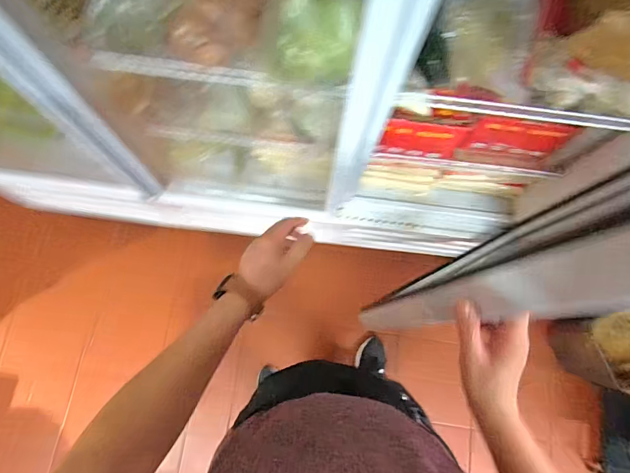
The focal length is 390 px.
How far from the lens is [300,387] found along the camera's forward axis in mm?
581

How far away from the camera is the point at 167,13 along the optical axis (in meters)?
0.675

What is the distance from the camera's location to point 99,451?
37.0cm

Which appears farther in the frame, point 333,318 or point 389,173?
point 333,318

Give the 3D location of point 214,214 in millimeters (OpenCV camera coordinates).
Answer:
(-334, -73, 1274)

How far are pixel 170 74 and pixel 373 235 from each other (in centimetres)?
86.9

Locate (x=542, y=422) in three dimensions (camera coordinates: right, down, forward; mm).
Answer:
(899, 733, 1557)

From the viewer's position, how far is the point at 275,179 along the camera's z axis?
1.223 meters

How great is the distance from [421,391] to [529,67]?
1091mm

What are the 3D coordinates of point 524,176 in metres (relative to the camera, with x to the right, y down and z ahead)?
(0.604, -0.174, 1.128)

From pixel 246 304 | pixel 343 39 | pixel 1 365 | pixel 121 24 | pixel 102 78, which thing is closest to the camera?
pixel 246 304

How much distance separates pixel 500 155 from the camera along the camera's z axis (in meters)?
1.050

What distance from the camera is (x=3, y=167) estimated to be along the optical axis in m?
1.206

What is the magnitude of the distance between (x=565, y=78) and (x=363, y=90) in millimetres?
377

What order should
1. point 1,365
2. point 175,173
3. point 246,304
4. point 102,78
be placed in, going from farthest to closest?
1. point 1,365
2. point 175,173
3. point 102,78
4. point 246,304

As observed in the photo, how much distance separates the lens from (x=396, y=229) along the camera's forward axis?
1.302 m

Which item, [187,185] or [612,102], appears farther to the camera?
[187,185]

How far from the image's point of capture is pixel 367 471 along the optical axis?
348 mm

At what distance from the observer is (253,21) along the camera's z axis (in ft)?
2.340

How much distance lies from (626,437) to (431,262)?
881 mm

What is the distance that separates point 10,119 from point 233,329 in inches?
42.20

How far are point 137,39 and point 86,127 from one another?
8.89 inches

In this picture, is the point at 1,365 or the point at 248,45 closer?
the point at 248,45
